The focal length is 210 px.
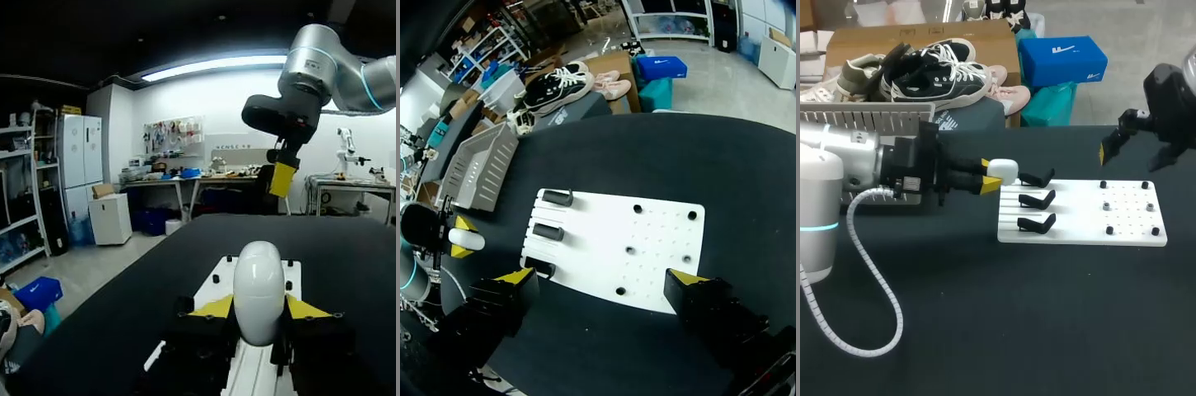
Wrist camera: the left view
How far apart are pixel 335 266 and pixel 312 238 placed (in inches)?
6.48

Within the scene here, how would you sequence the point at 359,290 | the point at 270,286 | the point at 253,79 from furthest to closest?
the point at 253,79 → the point at 359,290 → the point at 270,286

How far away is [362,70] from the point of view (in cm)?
25.7

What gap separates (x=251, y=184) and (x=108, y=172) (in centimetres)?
238.9

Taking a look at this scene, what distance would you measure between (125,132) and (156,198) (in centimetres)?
138.2

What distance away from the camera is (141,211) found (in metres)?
3.154

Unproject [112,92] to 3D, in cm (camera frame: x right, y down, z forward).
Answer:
(-165.9, -185.0, 331.9)

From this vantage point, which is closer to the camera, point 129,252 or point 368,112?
point 368,112

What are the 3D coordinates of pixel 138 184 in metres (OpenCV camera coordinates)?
(-0.943, -0.226, 3.250)

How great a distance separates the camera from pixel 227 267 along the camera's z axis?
382 mm

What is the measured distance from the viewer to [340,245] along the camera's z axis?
1.406ft

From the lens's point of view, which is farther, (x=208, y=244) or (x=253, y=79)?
(x=253, y=79)

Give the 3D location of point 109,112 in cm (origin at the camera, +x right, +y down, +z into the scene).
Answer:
(-163.1, -145.5, 332.6)

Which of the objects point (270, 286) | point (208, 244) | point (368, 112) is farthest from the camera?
point (208, 244)

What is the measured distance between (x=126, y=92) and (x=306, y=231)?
163.51 inches

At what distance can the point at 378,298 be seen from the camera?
21.2 centimetres

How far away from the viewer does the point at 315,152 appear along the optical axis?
2668 mm

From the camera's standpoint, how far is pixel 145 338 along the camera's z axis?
22.9cm

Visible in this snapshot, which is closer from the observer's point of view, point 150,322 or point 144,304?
point 150,322

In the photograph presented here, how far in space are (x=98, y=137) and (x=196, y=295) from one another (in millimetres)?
3647

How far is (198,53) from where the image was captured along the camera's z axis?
278.8 cm

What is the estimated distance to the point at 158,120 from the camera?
11.948 ft

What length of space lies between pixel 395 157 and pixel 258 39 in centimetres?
254.9
